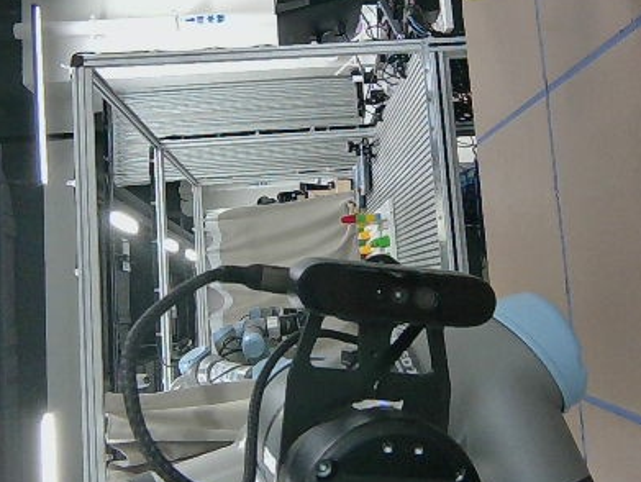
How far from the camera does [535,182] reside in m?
1.087

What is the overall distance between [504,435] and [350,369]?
136 millimetres

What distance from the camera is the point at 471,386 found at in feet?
1.397

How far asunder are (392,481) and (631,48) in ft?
1.992

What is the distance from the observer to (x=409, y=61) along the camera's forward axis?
2300mm

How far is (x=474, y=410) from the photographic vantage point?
16.62 inches

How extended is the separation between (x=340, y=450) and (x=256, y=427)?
10.3 cm

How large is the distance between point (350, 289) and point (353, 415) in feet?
0.163

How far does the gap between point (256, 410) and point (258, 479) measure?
34 millimetres

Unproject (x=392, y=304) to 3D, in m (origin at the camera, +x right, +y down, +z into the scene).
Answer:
(0.030, 0.026, 0.316)

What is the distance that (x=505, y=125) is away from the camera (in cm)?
120.0

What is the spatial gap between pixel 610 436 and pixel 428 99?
132.0 cm

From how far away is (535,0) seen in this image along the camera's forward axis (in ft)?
3.315

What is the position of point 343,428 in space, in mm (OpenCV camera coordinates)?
(9, 71, 295)

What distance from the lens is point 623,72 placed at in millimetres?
767

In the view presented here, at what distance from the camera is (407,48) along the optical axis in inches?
80.80

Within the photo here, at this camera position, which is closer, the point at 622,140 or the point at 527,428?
the point at 527,428

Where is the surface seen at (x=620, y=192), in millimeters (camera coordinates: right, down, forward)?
(323, -52, 807)

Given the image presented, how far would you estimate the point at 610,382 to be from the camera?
0.886 m

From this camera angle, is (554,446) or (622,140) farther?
(622,140)
